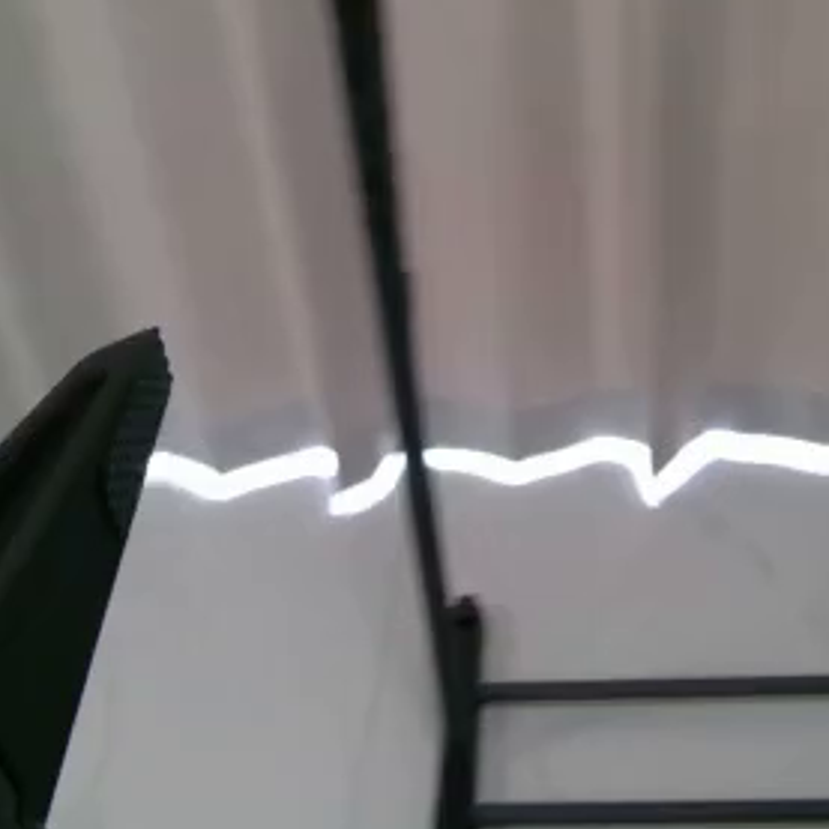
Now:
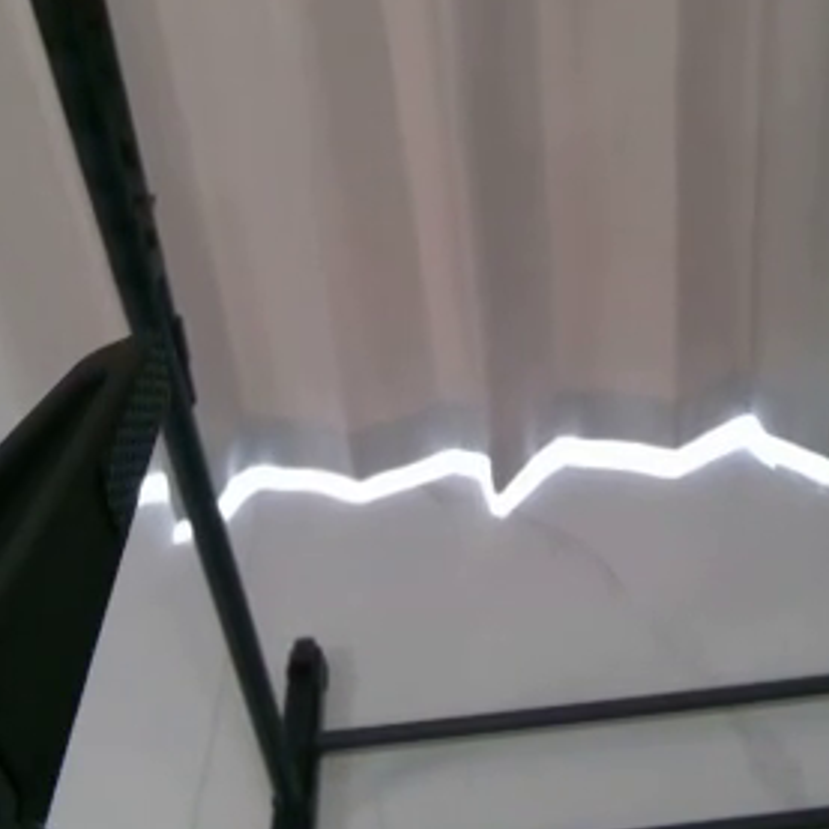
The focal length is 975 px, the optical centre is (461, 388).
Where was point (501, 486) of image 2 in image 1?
[656, 474]
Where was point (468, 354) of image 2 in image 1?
[631, 339]
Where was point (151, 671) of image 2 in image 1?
[320, 619]
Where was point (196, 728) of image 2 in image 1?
[364, 674]
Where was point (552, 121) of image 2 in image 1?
[731, 114]
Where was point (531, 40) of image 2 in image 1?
[717, 34]
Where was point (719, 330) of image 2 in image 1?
out of view
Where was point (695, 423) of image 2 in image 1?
out of view
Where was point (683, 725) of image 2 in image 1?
out of view
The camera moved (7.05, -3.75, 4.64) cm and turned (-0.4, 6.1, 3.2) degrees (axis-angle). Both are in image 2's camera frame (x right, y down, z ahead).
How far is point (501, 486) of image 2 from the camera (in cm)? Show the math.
Same point in image 1: (656, 474)
Lens distortion: small
Corrected for the turn = (656, 474) rotated by (0.4, -6.1, -3.2) degrees = (554, 458)
Shift in x = 554 − 501 = 53 px
Pixels from centre = 554 − 461 = 93 px
Depth = (focal length × move right − pixels from centre × move ahead) / shift = (975 × 7.05 − 93 × 4.64) / 53 = (6873.75 − 431.52) / 53 = 6442.23 / 53 = 121.6 cm
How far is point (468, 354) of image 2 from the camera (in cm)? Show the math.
Same point in image 1: (631, 339)
Lens distortion: small
Corrected for the turn = (631, 339) rotated by (0.4, -6.1, -3.2) degrees = (523, 326)
Shift in x = 523 − 468 = 55 px
Pixels from centre = 523 − 461 = 62 px
Depth = (focal length × move right − pixels from centre × move ahead) / shift = (975 × 7.05 − 62 × 4.64) / 55 = (6873.75 − 287.68) / 55 = 6586.07 / 55 = 119.7 cm
